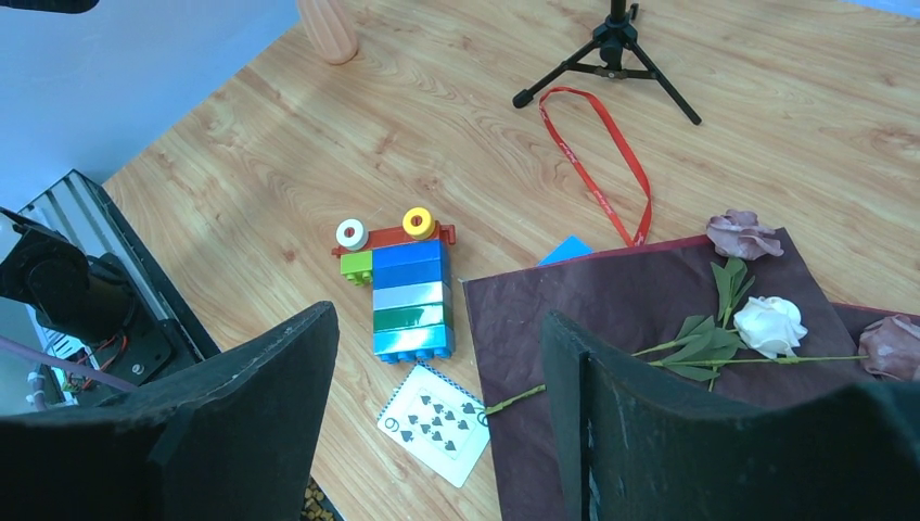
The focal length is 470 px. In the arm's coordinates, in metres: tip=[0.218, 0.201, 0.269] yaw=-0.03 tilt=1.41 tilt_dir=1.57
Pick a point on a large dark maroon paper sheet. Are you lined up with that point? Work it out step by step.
Large dark maroon paper sheet: at (624, 292)
Going straight down, the gripper lands at: (519, 437)
Error right in the picture ≈ 0.095 m
Error up in the picture ≈ 0.105 m
Picture right, in the arm's axes = (cos(yaw), sin(yaw)) = (cos(-0.03), sin(-0.03)) = (1.000, -0.030)
Picture up, in the arm's axes = (-sin(yaw), cos(yaw)) = (0.030, 1.000)
Move = error right × picture right + error up × picture up = 0.095 × (1.000, -0.030) + 0.105 × (0.030, 1.000) = (0.098, 0.102) m
New position = tip + move = (0.218, 0.201) + (0.098, 0.102) = (0.316, 0.303) m
Length of the move = √(0.098² + 0.102²) = 0.141 m
Lined up (within 0.02 m)? 0.141 ≥ 0.02, so no
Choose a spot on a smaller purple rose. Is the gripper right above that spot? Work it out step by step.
Smaller purple rose: at (736, 232)
Going straight down, the gripper lands at: (519, 437)
Error right in the picture ≈ 0.184 m
Error up in the picture ≈ 0.139 m
Picture right, in the arm's axes = (cos(yaw), sin(yaw)) = (cos(-0.03), sin(-0.03)) = (1.000, -0.030)
Picture up, in the arm's axes = (-sin(yaw), cos(yaw)) = (0.030, 1.000)
Move = error right × picture right + error up × picture up = 0.184 × (1.000, -0.030) + 0.139 × (0.030, 1.000) = (0.188, 0.133) m
New position = tip + move = (0.218, 0.201) + (0.188, 0.133) = (0.406, 0.334) m
Length of the move = √(0.188² + 0.133²) = 0.230 m
Lined up (within 0.02 m)? 0.230 ≥ 0.02, so no
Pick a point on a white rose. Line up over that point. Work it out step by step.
White rose: at (768, 320)
Going straight down, the gripper lands at: (519, 437)
Error right in the picture ≈ 0.185 m
Error up in the picture ≈ 0.066 m
Picture right, in the arm's axes = (cos(yaw), sin(yaw)) = (cos(-0.03), sin(-0.03)) = (1.000, -0.030)
Picture up, in the arm's axes = (-sin(yaw), cos(yaw)) = (0.030, 1.000)
Move = error right × picture right + error up × picture up = 0.185 × (1.000, -0.030) + 0.066 × (0.030, 1.000) = (0.187, 0.060) m
New position = tip + move = (0.218, 0.201) + (0.187, 0.060) = (0.405, 0.261) m
Length of the move = √(0.187² + 0.060²) = 0.196 m
Lined up before the move (within 0.02 m)? 0.196 ≥ 0.02, so no
